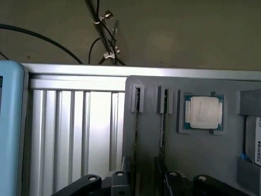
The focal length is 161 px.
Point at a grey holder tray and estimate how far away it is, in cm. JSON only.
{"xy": [204, 155], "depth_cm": 22.1}
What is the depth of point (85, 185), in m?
0.08
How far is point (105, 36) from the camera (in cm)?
50.7
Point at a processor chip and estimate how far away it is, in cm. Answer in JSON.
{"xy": [203, 112], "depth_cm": 20.9}
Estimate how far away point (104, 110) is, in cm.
23.1
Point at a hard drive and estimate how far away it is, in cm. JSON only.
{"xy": [255, 141], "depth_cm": 20.0}
